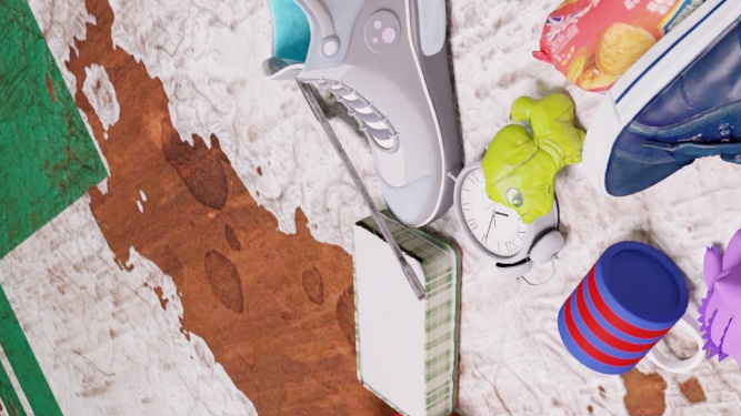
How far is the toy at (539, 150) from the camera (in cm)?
79.4
